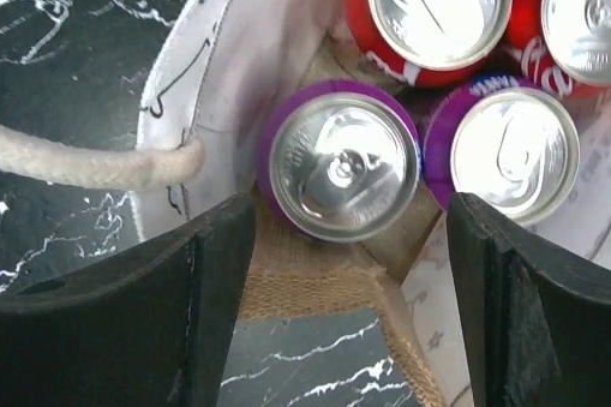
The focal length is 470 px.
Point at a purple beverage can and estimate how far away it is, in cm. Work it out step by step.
Location: (337, 155)
Opposite edges: (257, 161), (419, 161)
Size in pixels = 419 - 257 = 162 px
Real size ≈ 5.9 cm
Distance from the camera = focal length * real size / size in pixels = 470 * 5.9 / 162 = 17.1 cm
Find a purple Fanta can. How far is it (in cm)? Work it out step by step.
Location: (501, 142)
Opposite edges: (421, 130), (578, 163)
Size in pixels = sqrt((578 - 421)^2 + (163 - 130)^2) = 160 px
Real size ≈ 6.4 cm
Distance from the camera = focal length * real size / size in pixels = 470 * 6.4 / 160 = 18.8 cm
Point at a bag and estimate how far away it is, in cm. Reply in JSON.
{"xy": [241, 47], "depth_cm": 16.6}
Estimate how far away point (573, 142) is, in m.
0.185
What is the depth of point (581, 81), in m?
0.184
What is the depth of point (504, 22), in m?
0.173
